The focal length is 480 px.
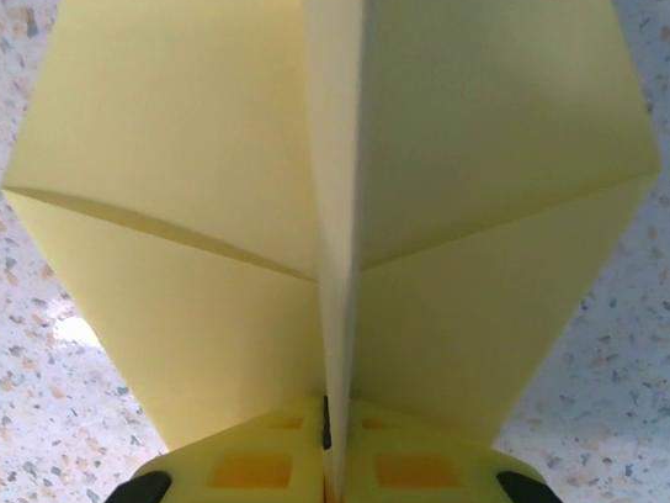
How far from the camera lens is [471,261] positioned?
0.078 m

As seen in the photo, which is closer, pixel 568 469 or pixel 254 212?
pixel 254 212

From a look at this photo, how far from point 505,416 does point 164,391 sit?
0.064m

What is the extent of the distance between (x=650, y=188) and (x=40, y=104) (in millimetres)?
103

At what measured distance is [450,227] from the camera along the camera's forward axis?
76 millimetres

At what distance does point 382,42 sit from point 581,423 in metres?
0.081

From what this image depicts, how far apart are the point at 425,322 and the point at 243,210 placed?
35mm

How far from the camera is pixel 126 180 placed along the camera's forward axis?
0.077 m

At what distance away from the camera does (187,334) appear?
83mm

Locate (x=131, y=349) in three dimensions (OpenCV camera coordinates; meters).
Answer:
(-0.036, 0.017, 0.085)

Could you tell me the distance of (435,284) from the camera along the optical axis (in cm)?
7.8

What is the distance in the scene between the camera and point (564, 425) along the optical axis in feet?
0.314

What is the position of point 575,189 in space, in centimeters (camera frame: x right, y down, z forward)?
(3.8, -1.0, 7.7)

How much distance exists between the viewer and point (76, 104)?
0.249ft

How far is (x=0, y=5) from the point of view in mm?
82

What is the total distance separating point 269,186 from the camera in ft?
0.249

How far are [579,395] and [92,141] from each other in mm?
99

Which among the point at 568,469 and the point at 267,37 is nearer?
the point at 267,37

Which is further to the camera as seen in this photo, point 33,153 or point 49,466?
point 49,466

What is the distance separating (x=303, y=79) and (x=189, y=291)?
39 mm

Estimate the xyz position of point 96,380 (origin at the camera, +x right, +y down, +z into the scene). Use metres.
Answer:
(-0.049, 0.027, 0.098)
